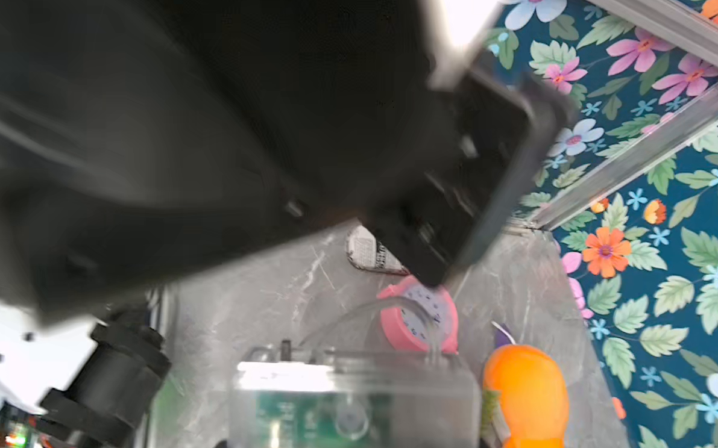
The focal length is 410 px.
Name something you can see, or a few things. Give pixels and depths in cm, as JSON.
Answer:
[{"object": "orange toy", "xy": [531, 410], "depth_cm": 51.0}]

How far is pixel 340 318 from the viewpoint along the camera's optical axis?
0.550 metres

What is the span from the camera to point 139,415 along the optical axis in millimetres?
298

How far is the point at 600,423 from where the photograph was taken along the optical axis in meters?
0.680

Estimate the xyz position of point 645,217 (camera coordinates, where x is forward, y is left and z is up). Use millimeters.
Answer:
(710, -479, 10)

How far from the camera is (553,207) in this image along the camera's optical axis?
2.684ft

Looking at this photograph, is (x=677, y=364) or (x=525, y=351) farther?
(x=677, y=364)

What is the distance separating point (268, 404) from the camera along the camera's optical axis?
0.072 m

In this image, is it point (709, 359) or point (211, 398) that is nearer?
point (211, 398)

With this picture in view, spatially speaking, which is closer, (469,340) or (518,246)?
(469,340)

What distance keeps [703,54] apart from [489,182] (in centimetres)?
60.7

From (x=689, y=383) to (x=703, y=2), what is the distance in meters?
0.493

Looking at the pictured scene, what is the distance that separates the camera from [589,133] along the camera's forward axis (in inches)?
26.62

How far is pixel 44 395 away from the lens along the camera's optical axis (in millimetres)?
249

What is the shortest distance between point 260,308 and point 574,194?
0.616 m

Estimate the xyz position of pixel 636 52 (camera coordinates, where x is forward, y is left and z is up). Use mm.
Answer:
(550, -357, 208)

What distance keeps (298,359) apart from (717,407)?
30.14 inches

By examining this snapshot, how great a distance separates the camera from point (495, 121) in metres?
0.104
